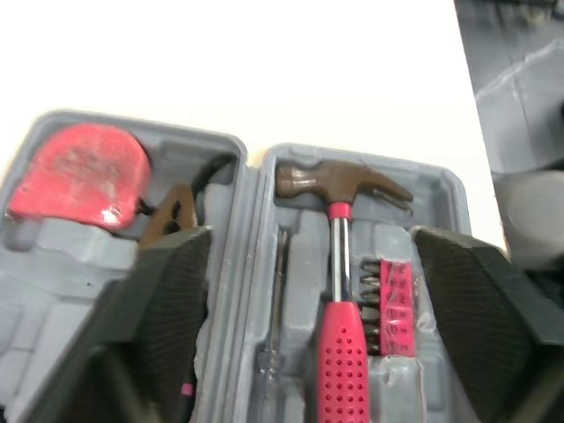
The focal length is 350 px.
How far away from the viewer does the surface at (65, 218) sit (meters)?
About 0.169 meters.
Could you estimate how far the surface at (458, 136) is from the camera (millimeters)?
About 240 millimeters.
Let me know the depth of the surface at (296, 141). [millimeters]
About 220 millimeters.
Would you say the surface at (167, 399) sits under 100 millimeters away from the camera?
Yes.
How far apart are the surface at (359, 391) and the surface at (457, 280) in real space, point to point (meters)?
About 0.096 meters.
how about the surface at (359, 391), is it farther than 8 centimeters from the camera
Yes.
